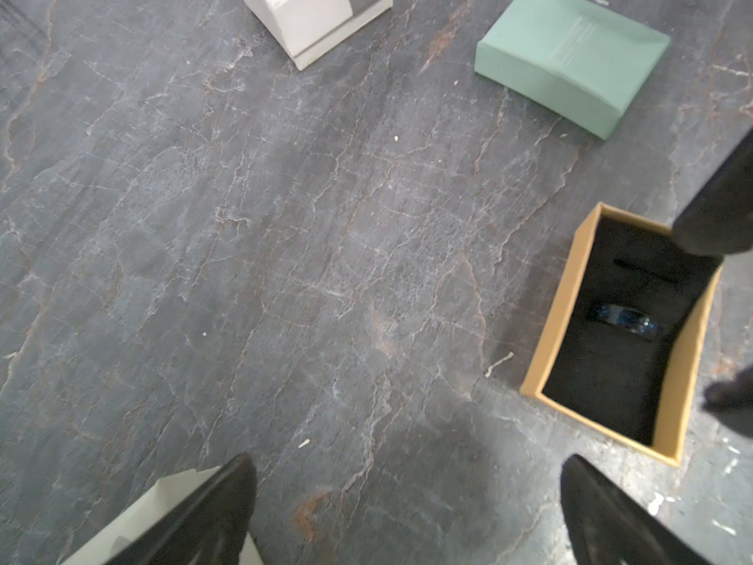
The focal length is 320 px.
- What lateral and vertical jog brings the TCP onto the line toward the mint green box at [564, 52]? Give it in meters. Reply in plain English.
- Adjust 0.078 m right and 0.114 m up.
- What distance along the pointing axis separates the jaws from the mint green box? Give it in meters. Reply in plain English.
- 0.129 m or so.
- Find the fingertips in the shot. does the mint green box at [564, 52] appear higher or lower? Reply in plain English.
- The mint green box at [564, 52] is higher in the shot.
